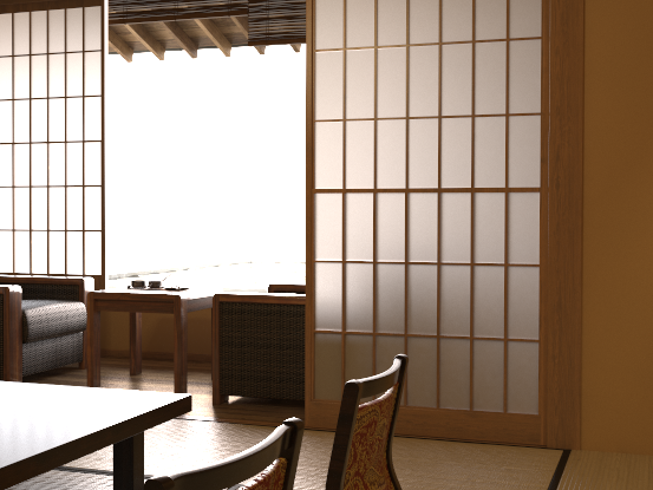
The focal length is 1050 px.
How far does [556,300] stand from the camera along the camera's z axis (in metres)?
4.10

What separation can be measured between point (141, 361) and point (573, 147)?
2.87 meters

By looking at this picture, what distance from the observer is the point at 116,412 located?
285 cm

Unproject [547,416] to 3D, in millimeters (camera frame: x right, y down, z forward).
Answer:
(850, 662, 4124)

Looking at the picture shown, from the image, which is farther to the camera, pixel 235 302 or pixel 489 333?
pixel 489 333

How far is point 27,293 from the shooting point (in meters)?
6.08

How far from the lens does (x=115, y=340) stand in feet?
21.6

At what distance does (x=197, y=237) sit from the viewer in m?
13.0

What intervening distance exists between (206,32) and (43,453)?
577 centimetres

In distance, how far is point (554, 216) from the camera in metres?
4.09

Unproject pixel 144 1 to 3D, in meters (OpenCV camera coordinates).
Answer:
(-1.14, -1.53, 6.51)

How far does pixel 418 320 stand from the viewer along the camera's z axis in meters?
7.32

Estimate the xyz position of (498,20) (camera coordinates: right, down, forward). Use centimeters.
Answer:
(123, -160, 757)

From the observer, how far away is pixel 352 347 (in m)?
6.89

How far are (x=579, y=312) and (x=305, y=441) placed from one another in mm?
1176

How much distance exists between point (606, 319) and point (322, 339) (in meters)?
3.07

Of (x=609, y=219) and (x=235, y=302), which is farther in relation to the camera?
(x=235, y=302)

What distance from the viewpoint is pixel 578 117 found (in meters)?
4.06

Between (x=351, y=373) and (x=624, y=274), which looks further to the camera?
(x=351, y=373)

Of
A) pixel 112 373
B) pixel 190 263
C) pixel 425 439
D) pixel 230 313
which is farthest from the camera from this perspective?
pixel 190 263

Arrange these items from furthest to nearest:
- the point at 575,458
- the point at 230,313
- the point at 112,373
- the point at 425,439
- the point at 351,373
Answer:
the point at 351,373 > the point at 112,373 > the point at 230,313 > the point at 425,439 > the point at 575,458

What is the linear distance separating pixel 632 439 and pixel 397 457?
90cm

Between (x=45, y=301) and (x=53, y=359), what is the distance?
0.33 meters
